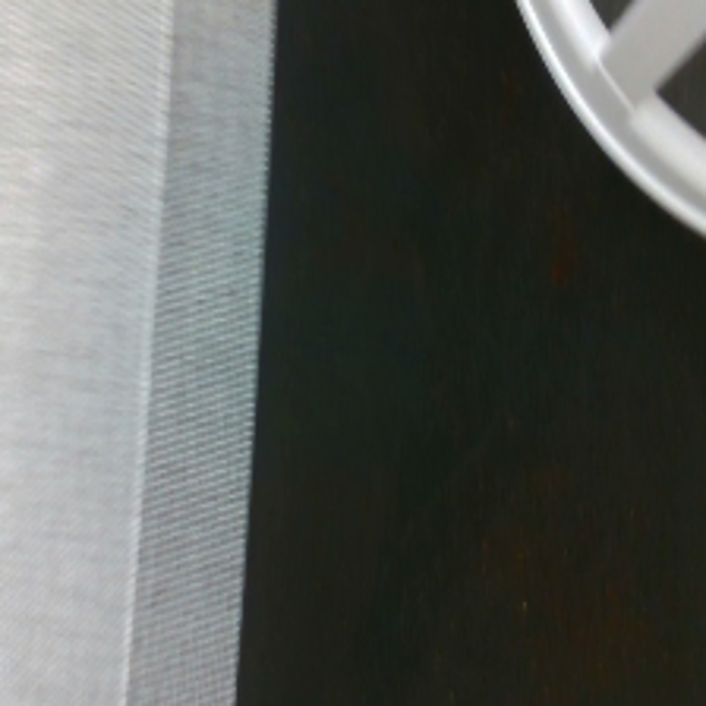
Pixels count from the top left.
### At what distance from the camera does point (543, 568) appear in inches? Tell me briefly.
It's 12.4 inches away.

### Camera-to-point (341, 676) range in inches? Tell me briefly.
12.2 inches from the camera.

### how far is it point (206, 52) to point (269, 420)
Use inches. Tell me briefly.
Close to 4.1 inches.

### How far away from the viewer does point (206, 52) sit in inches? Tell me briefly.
That's 12.5 inches.

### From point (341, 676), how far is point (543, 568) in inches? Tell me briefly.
approx 3.4 inches

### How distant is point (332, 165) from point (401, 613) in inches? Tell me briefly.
Best guess: 4.9 inches.

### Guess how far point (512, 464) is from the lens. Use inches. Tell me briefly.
Point (512, 464) sits about 12.5 inches away.

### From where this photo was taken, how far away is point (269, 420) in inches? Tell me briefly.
The camera is 12.3 inches from point (269, 420).

